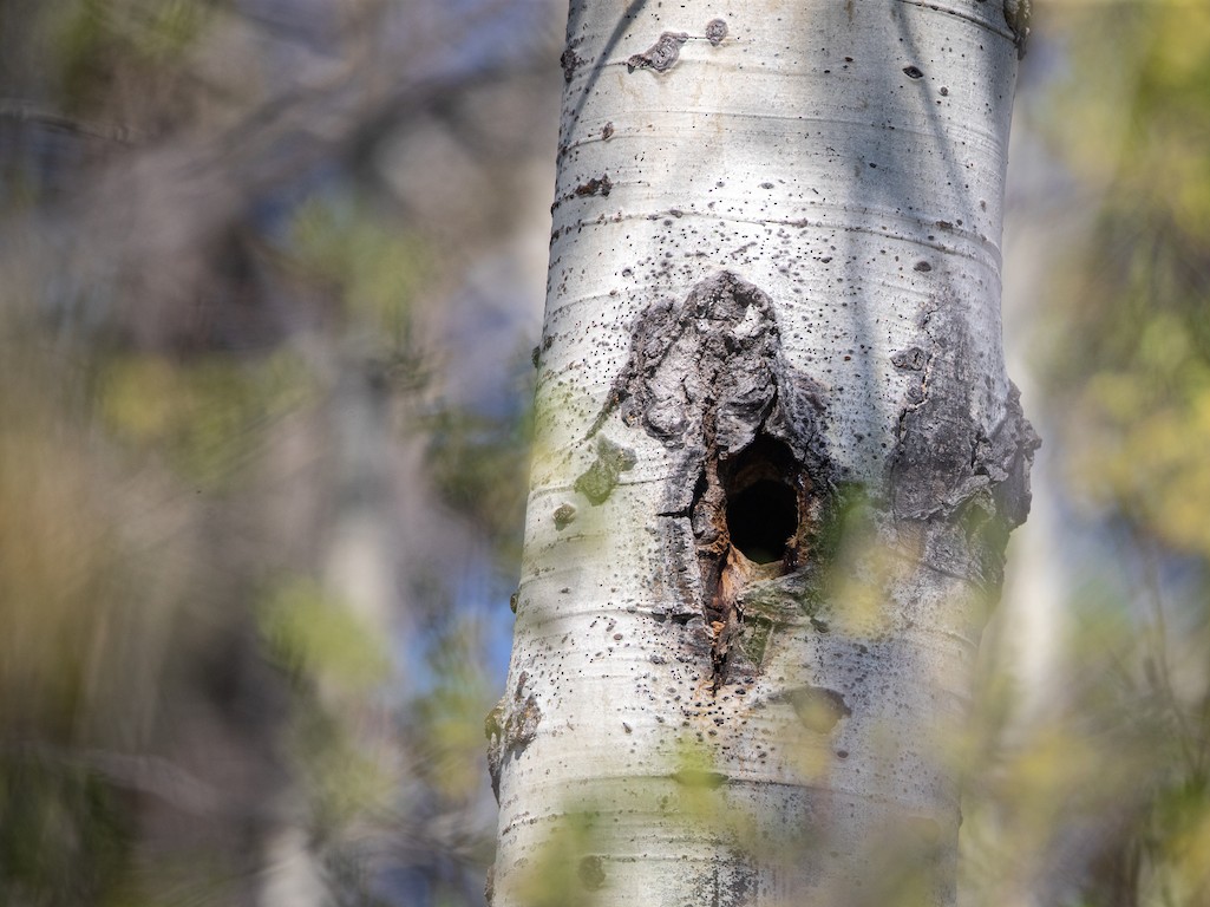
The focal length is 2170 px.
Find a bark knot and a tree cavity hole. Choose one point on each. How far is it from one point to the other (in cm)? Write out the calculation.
Bark knot: pixel (725, 447), depth ~ 116.4 cm
Tree cavity hole: pixel (763, 500), depth ~ 120.6 cm
Difference in the image plane ~ 3.6 cm
Depth difference = 120.6 - 116.4 = 4.2 cm
Distance = sqrt(difference in the image plane**2 + depth difference**2) = sqrt(3.6**2 + 4.2**2) = 5.5 cm
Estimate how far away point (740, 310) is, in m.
1.173
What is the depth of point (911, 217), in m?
1.212
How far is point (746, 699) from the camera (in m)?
1.129
